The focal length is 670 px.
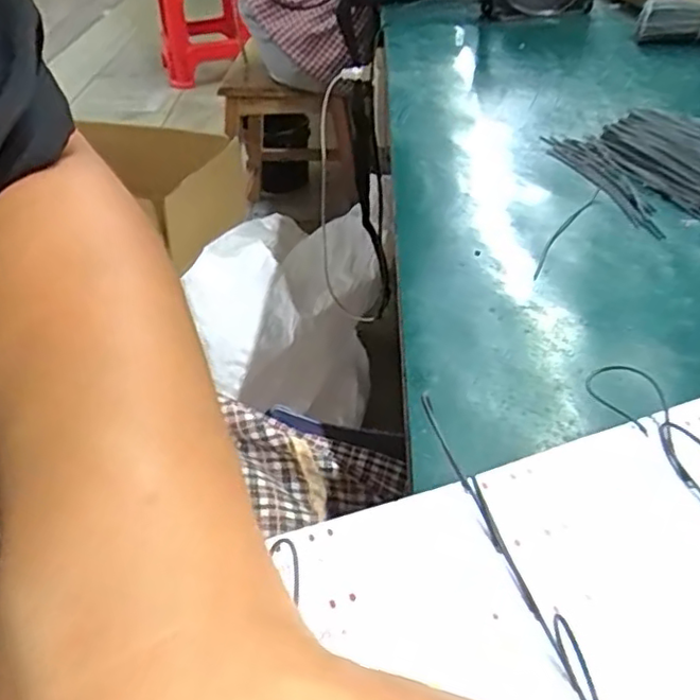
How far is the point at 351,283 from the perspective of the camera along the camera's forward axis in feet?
3.549

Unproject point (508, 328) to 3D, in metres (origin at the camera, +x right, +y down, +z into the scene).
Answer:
(0.078, -0.011, 0.322)

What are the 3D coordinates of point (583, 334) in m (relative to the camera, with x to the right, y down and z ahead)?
(0.113, -0.007, 0.316)

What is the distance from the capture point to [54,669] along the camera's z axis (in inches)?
3.98

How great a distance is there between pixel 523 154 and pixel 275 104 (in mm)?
1075

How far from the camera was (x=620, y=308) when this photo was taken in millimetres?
330

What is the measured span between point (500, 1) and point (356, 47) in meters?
0.202

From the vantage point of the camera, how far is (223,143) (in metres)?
1.263

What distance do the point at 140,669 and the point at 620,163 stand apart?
44.4cm

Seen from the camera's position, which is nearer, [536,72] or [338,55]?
[536,72]

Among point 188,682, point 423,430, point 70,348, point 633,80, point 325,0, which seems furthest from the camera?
point 325,0

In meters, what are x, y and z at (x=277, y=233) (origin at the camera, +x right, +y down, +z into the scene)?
(-0.142, -0.229, 1.318)

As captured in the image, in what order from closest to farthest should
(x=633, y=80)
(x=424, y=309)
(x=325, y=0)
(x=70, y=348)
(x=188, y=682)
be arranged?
(x=188, y=682), (x=70, y=348), (x=424, y=309), (x=633, y=80), (x=325, y=0)

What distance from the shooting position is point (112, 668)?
0.102 meters

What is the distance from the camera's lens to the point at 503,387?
292mm

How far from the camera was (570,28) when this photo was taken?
689 millimetres

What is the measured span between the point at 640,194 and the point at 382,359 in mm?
751

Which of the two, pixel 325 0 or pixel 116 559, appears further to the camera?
pixel 325 0

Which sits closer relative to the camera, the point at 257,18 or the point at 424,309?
the point at 424,309

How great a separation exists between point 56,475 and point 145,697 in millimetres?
47

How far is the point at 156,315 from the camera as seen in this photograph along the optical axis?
0.189 meters

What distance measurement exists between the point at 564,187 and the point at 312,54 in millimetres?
968

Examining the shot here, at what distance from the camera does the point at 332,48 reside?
1.223 metres
